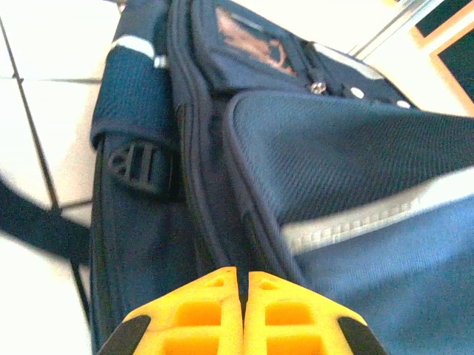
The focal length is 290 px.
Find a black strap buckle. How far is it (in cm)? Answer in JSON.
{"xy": [144, 166], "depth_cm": 17.3}
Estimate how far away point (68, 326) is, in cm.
15.2
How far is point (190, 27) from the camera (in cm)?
23.3
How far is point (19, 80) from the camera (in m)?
0.198
